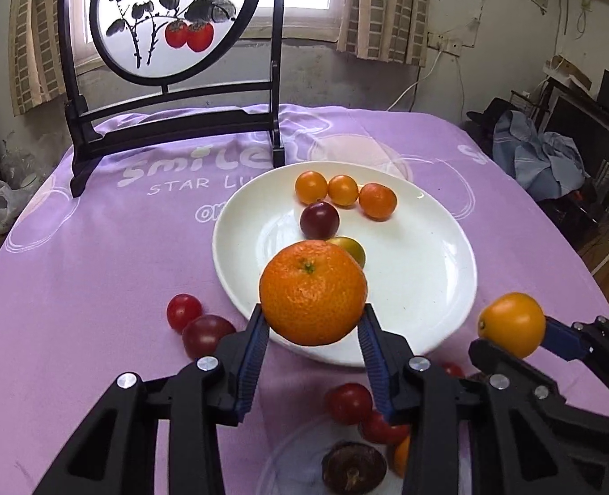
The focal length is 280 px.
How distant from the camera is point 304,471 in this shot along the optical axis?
141mm

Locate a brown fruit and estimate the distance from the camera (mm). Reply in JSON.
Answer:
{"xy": [353, 468], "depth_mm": 129}

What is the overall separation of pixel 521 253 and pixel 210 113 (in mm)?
502

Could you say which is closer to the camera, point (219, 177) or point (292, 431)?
point (292, 431)

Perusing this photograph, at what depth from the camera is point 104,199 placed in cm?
30.8

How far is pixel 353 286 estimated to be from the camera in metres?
0.106

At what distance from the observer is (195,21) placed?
25.1cm

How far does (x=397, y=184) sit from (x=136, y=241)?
318mm

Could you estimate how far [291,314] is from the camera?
0.100m

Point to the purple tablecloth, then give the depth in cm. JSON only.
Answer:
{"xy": [92, 262], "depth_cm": 23.9}

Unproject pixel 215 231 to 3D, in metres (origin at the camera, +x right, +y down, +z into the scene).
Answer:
(-0.080, -0.014, 0.238)

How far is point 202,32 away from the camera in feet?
0.863

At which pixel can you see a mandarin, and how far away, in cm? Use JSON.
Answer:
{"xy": [312, 292], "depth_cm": 10.0}

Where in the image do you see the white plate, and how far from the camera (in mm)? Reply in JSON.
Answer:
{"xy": [428, 262], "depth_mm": 269}

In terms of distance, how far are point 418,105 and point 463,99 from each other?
273 mm

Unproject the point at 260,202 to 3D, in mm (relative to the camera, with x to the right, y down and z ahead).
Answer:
(-48, -48, 296)

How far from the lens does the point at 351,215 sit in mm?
312

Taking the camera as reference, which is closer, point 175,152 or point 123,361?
point 123,361

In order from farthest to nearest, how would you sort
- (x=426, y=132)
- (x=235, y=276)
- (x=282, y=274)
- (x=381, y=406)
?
1. (x=426, y=132)
2. (x=235, y=276)
3. (x=282, y=274)
4. (x=381, y=406)

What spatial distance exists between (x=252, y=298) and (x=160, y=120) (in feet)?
1.134

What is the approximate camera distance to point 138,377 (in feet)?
0.221

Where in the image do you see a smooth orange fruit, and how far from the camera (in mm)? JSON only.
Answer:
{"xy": [513, 323], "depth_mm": 100}
